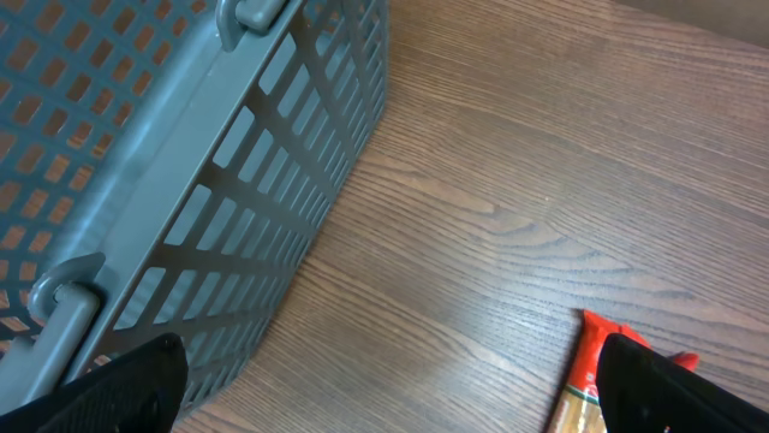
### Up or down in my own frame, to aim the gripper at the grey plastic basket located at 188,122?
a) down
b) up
b

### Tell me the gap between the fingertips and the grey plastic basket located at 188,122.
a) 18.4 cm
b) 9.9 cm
b

